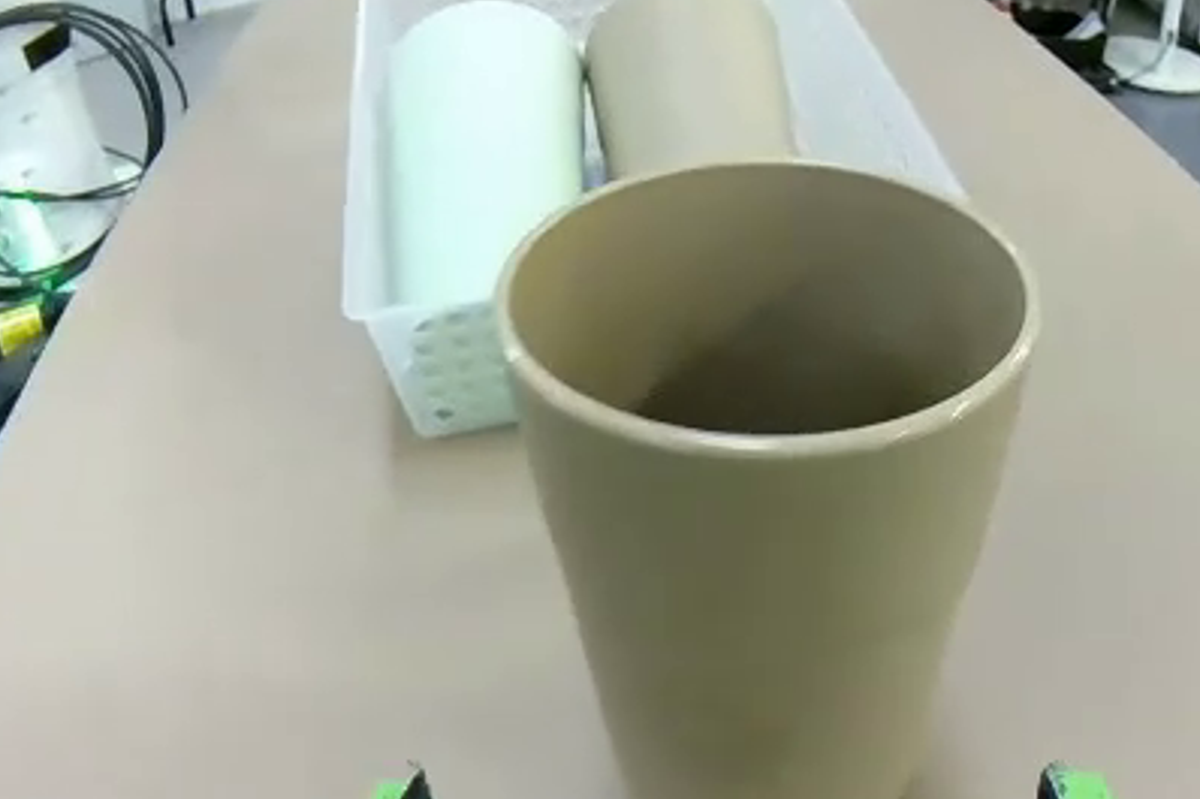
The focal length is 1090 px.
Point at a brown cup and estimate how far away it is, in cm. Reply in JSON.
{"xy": [767, 357], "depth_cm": 21.8}
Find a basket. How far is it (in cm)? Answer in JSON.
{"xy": [438, 348], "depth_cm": 34.5}
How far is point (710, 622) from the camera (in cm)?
16.4
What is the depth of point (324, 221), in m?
0.521
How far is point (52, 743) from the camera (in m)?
0.285
